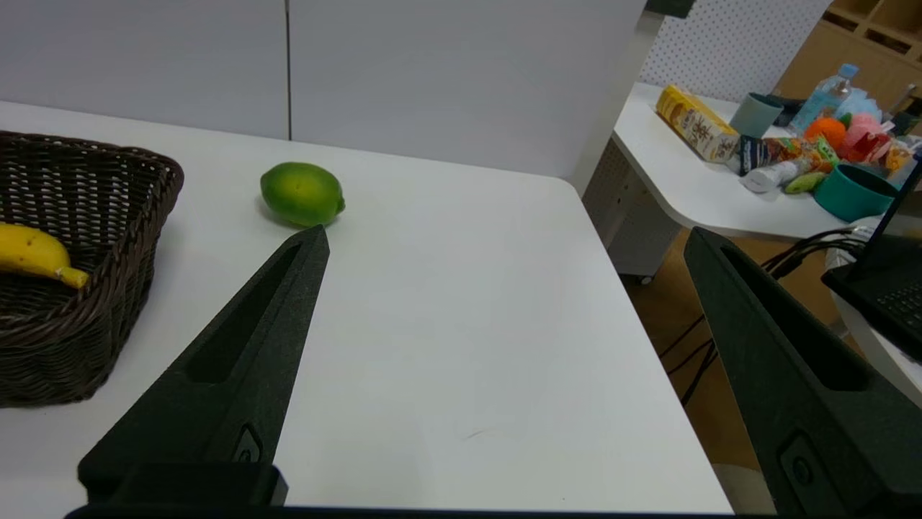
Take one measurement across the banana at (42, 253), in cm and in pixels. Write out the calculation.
Physical size ≈ 3.2 cm
Endpoints: (38, 275), (47, 234)
Size in the image = √((47 - 38)² + (275 - 234)²) = 42 px
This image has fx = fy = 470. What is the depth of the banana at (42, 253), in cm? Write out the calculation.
Depth = focal length · physical size / size in the image = 470 · 3.2 / 42 = 35.8 cm
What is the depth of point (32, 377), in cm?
27.6
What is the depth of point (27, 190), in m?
0.368
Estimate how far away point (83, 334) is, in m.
0.266
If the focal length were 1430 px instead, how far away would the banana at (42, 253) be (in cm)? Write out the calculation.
Depth = focal length · physical size / size in the image = 1430 · 3.2 / 42 = 109.0 cm
